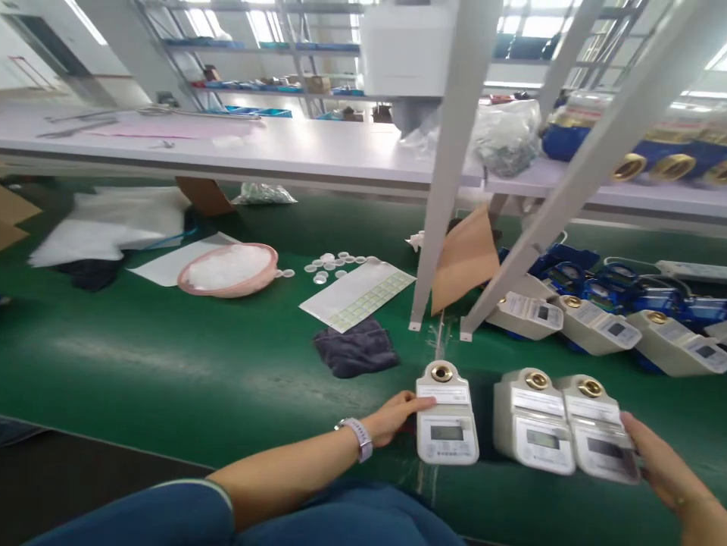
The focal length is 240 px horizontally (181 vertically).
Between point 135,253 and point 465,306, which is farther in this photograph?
point 135,253

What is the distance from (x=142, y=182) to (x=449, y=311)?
1157mm

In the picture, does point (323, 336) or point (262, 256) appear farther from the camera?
point (262, 256)

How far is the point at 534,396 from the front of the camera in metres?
0.347

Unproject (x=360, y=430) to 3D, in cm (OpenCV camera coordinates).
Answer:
(-0.3, 29.6, 33.3)

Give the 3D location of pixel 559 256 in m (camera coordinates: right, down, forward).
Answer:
(0.621, -0.069, 0.662)

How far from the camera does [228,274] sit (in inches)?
27.36

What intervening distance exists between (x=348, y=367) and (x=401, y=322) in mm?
190

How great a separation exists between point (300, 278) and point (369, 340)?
39.7 centimetres

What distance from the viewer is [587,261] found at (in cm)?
62.7

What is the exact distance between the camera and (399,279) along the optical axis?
2.362 ft

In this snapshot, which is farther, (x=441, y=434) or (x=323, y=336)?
(x=323, y=336)

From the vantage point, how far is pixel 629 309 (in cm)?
49.0

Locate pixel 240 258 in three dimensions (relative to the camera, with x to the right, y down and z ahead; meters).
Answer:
(-0.340, -0.054, 0.739)

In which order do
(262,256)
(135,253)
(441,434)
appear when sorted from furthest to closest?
(135,253), (262,256), (441,434)

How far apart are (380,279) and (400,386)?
37.7 cm

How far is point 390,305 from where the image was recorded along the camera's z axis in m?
0.659

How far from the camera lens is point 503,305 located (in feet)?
1.608

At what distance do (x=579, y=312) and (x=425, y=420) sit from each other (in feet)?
1.465

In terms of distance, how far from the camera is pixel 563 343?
502mm

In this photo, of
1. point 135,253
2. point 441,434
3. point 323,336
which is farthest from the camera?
point 135,253

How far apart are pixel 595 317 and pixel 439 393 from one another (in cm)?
42.2

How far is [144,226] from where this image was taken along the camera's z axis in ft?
2.988
